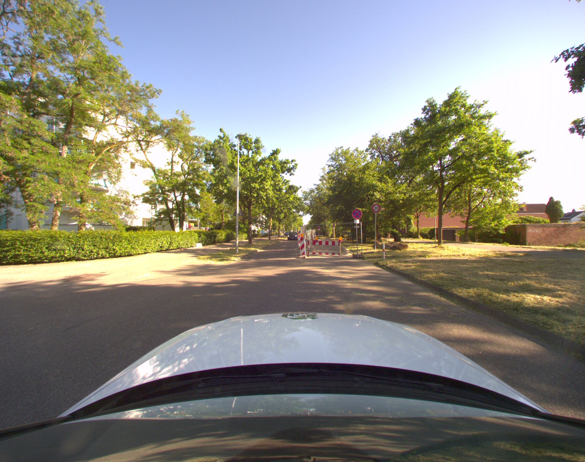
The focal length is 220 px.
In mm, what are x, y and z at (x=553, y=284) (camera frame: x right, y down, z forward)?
(6156, 1295, 5236)

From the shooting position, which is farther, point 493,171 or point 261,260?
point 493,171

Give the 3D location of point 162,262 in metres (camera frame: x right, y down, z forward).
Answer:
(-7.15, 1.70, 11.71)

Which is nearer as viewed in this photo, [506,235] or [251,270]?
[251,270]

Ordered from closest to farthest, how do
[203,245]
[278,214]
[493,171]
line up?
[493,171] < [203,245] < [278,214]

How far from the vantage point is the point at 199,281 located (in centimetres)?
724

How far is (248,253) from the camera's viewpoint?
1602cm

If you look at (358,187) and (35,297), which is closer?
(35,297)

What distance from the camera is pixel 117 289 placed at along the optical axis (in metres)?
6.49

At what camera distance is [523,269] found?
23.4 feet

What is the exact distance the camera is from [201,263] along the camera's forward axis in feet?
37.5

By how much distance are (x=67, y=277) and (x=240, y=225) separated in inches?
1183

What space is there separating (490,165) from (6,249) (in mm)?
25805

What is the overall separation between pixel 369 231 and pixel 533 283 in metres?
20.0

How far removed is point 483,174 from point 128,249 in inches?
938

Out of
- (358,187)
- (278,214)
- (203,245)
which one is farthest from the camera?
(278,214)

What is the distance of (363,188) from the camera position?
65.1ft

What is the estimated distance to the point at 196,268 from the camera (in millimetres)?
10290

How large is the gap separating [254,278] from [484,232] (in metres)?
28.3

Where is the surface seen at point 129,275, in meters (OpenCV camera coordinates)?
(-6.42, 1.75, 8.42)

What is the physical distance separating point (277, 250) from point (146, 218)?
29296mm

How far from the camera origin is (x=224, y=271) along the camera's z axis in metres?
9.04

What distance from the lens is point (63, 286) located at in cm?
691
